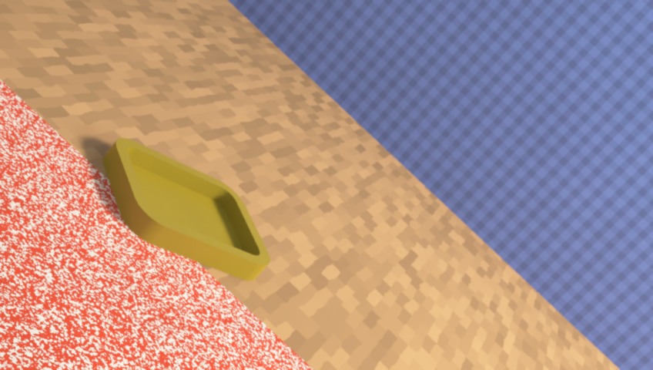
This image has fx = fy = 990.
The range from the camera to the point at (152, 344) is 46.4 centimeters.
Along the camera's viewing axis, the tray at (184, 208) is 59.5 centimeters out.
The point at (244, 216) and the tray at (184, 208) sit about 4.2 centimeters from each other.
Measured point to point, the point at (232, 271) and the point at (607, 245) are 55.6 centimeters apart.
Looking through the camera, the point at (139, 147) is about 59.1 centimeters away.
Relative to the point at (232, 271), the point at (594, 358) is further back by 41.7 centimeters.
